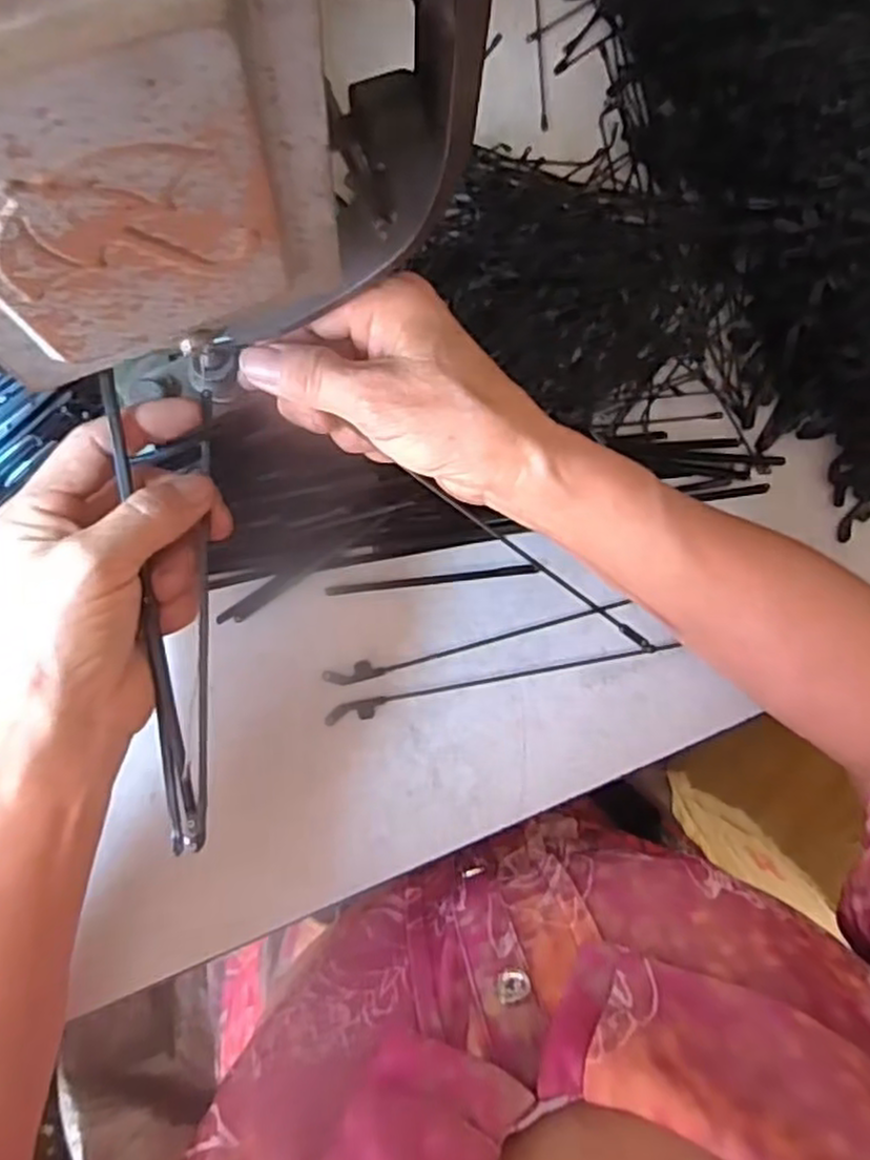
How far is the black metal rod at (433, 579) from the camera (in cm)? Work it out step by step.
Opposite edges: (325, 592), (534, 568)
Actual size ≈ 9.6 cm
Size in pixels = √((534 - 325)² + (592 - 568)²) = 210 px
Focal length ≈ 770 px
Depth = focal length · actual size / size in pixels = 770 · 9.6 / 210 = 35.2 cm
